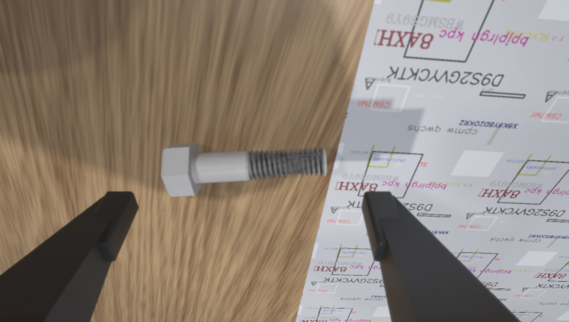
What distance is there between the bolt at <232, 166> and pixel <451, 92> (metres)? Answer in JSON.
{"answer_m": 0.071}
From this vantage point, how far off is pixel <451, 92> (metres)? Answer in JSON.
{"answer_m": 0.106}
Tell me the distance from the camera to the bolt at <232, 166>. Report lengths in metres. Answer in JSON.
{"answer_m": 0.109}
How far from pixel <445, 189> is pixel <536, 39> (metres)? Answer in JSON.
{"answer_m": 0.059}
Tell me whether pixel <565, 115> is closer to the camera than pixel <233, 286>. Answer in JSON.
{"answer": true}
